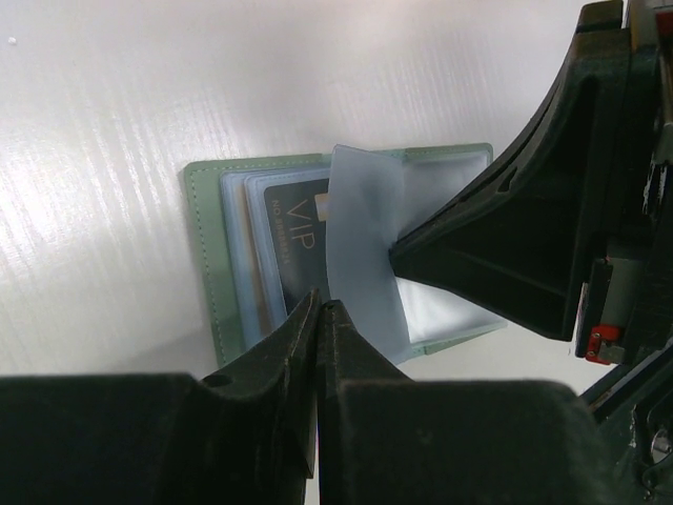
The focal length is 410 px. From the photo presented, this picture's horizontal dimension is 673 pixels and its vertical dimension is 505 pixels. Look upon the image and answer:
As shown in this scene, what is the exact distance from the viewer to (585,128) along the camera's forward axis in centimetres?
10.3

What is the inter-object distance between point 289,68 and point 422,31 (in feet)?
0.258

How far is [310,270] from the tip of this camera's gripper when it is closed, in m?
0.027

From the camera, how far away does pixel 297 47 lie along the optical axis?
0.579 feet

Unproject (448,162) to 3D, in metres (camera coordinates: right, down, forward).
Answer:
(0.058, -0.050, 0.217)

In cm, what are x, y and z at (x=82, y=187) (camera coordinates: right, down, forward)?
(-9.0, -2.4, 14.2)

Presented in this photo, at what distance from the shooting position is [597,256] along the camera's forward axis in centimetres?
11.8

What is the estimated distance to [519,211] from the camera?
13.8 cm

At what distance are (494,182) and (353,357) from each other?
88 mm

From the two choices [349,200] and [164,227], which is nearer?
[164,227]

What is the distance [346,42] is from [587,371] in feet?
0.876

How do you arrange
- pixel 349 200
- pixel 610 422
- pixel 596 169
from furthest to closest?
pixel 610 422, pixel 349 200, pixel 596 169

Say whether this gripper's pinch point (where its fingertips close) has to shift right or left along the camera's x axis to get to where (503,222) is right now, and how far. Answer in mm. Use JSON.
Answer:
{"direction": "right", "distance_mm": 64}

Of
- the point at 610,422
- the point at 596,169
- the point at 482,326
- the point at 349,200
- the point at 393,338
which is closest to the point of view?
the point at 596,169

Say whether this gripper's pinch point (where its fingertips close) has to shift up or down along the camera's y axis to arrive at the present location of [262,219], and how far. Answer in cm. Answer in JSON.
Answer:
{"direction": "up", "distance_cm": 3.4}

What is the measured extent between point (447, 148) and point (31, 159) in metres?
0.181

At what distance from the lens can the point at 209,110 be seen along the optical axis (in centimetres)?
16.1

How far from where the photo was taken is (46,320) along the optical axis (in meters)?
0.139

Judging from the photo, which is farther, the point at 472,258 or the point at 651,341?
the point at 472,258

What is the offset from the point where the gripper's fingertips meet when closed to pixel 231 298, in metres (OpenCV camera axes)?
(-0.037, -0.002, 0.018)

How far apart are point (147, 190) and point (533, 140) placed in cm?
13.3

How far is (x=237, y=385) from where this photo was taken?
0.074m

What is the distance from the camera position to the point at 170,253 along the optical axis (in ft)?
0.514

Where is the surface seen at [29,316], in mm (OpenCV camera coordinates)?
(-104, 20, 137)

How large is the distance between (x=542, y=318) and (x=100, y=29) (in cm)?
19.2

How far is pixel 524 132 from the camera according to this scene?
14.6 centimetres

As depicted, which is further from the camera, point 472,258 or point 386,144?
point 386,144
